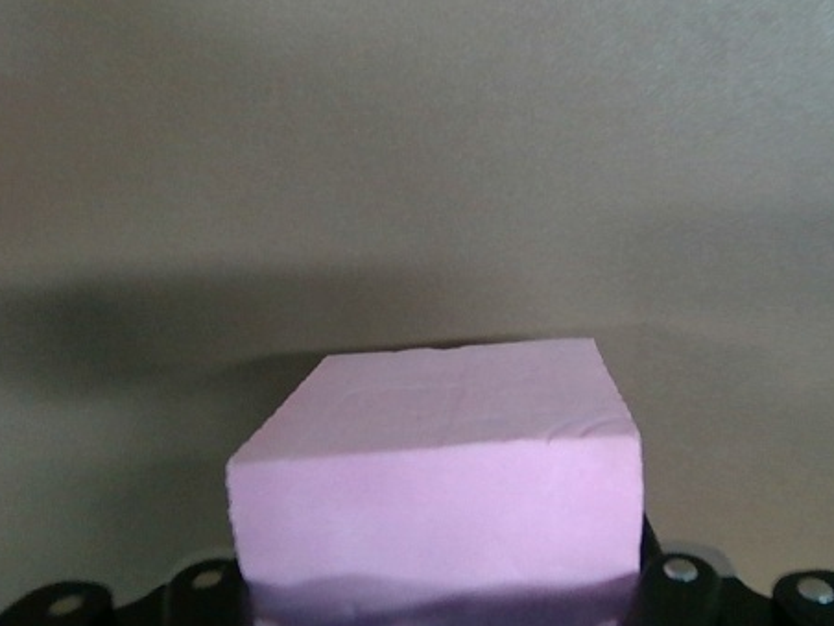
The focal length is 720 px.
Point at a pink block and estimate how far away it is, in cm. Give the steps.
Location: (454, 482)
Edges: (231, 507), (641, 507)
Span in the image = 641 - 231 = 410 px
Real span ~ 5.9 cm
Distance from the camera = focal length * real span / span in the image = 720 * 5.9 / 410 = 10.4 cm
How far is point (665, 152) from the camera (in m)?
0.202
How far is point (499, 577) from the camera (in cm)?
10.4
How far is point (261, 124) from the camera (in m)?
0.201
